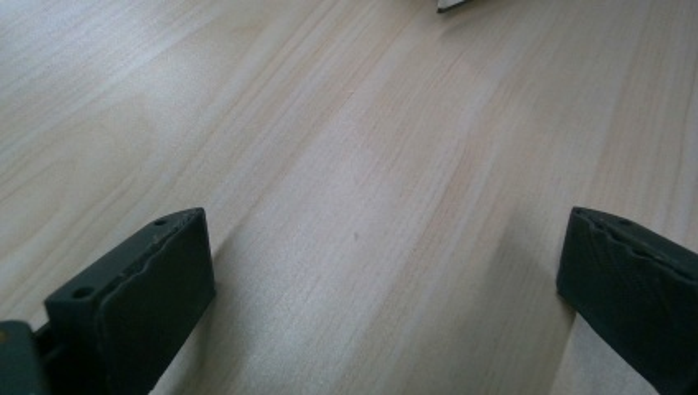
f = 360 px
Checking the point at (641, 293) against the point at (657, 63), the farther from the camera turns out to be the point at (657, 63).
The depth of the point at (504, 218) is 107mm.
Between the point at (530, 119) and the point at (196, 297), the one closer to the camera is the point at (196, 297).
The distance separating the point at (530, 119) and the point at (504, 218) is roughly 41mm.
The depth of the point at (81, 181) is 112mm.
The point at (196, 297) and the point at (641, 293) sit about 87mm from each other.
As far as I can tell, the point at (420, 214) is 108mm from the camera.
